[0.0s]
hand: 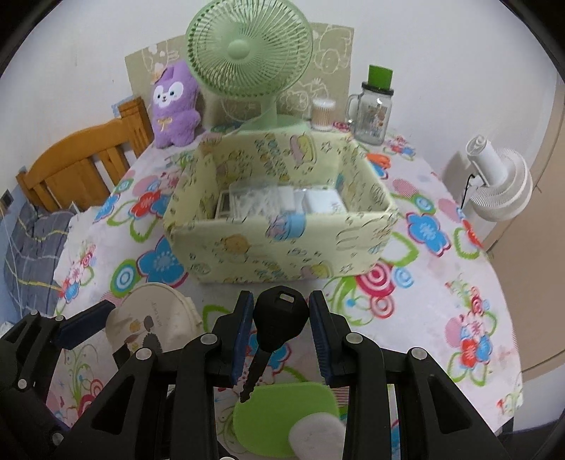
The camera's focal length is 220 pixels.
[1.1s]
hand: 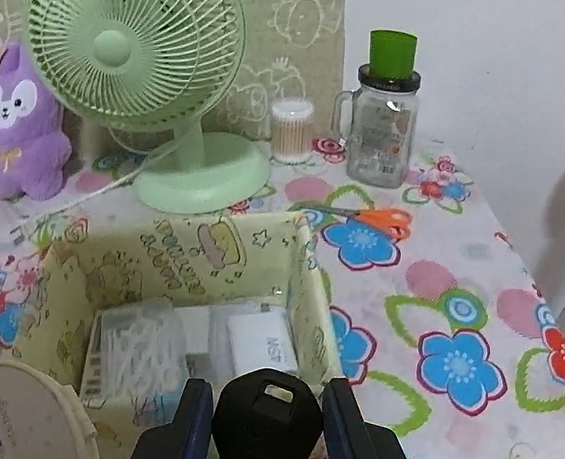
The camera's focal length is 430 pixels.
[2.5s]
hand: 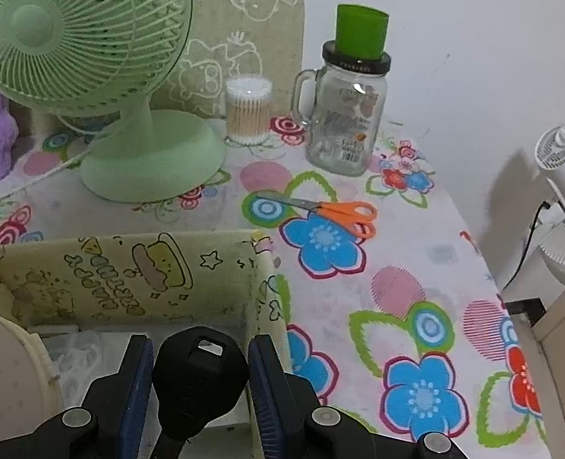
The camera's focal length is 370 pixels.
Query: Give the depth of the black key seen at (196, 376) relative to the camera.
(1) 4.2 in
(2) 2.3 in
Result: 1
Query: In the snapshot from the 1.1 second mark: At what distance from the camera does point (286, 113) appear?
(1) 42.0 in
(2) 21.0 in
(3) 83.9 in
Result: 2
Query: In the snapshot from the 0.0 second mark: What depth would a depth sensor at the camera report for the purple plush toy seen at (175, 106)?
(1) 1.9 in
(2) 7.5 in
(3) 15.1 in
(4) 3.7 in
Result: 3
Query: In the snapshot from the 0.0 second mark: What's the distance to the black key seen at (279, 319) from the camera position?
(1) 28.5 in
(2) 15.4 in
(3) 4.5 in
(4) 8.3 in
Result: 3
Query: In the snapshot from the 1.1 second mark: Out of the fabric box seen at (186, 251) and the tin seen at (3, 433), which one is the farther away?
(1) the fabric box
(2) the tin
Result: 1
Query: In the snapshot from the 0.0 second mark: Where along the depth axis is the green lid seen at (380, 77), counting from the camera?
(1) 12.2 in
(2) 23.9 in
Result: 1
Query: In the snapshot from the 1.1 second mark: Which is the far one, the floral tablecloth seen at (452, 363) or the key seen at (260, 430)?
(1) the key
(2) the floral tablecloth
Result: 2
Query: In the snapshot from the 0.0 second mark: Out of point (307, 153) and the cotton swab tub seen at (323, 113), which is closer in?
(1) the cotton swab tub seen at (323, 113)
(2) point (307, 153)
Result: 2
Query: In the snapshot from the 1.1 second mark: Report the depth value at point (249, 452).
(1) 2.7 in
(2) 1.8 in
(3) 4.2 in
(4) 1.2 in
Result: 3
